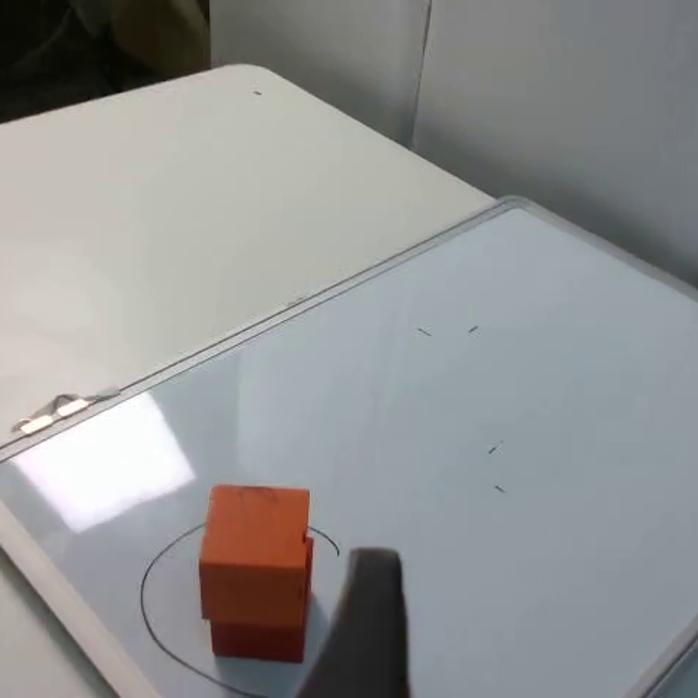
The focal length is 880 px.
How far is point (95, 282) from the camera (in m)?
0.734
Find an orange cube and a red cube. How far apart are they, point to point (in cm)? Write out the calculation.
Orange cube: pixel (253, 546), depth ≈ 41.9 cm
Red cube: pixel (258, 637), depth ≈ 46.7 cm
Offset across the image ≈ 5.7 cm
Depth offset = 46.7 − 41.9 = 4.8 cm
Total distance = √(offset across the image² + depth offset²) = √(5.7² + 4.8²) = 7.5 cm
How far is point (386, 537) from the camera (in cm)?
55.5
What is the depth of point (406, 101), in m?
1.010
